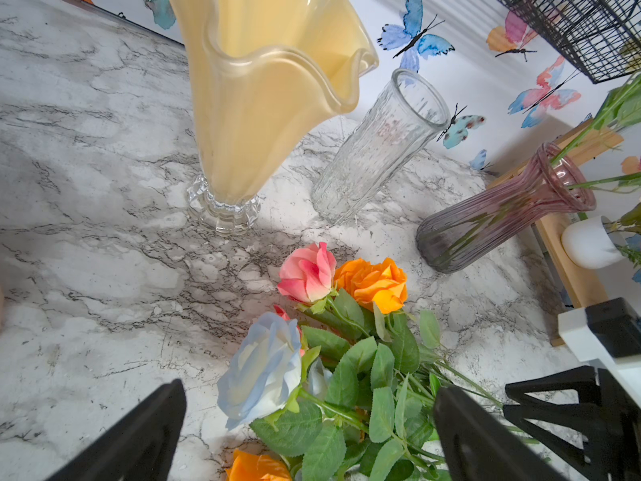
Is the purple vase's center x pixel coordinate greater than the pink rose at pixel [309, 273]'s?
Yes
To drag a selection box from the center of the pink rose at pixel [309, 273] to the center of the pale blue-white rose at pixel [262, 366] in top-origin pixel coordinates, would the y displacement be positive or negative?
Positive
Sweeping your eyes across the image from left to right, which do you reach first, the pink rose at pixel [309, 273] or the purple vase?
The pink rose
